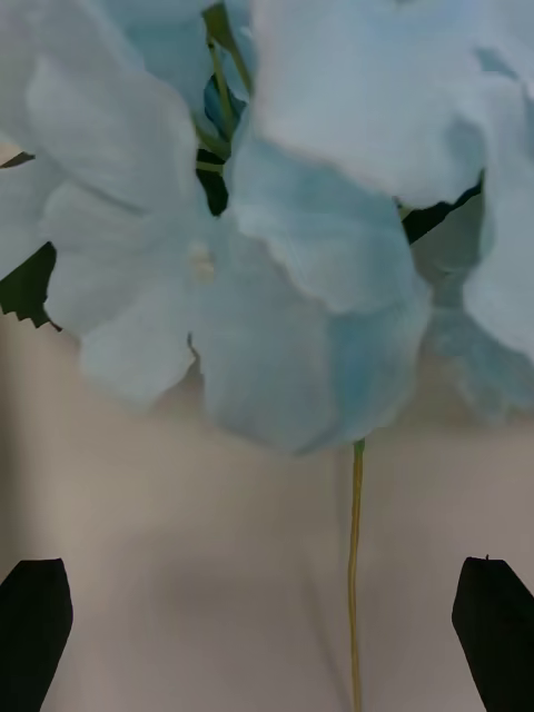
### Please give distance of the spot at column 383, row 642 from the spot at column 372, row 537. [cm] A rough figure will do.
Around 5 cm, point to point.

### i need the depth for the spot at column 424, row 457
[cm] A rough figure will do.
I'd estimate 17 cm.

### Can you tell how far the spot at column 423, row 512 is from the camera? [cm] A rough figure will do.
That's 17 cm.

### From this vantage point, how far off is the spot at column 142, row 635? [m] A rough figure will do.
The camera is 0.16 m from the spot at column 142, row 635.

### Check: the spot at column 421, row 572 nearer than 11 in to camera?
Yes

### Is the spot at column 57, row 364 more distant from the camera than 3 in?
Yes

